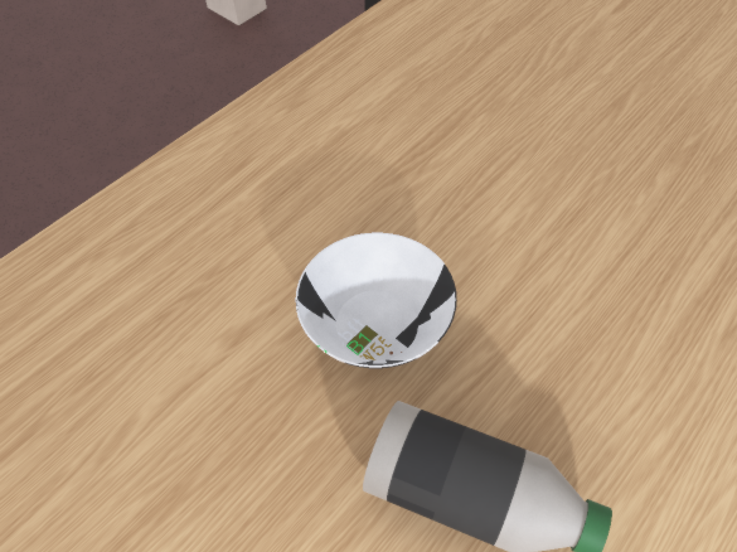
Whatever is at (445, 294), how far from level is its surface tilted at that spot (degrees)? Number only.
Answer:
62
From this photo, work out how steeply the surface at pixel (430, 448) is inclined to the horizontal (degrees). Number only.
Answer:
2
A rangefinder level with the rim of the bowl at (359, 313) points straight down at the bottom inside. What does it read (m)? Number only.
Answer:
0.037
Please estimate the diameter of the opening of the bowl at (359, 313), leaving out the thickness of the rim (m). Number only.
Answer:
0.106
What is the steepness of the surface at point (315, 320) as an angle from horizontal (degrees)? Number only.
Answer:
57
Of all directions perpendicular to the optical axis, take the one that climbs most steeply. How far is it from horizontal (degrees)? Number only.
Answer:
35
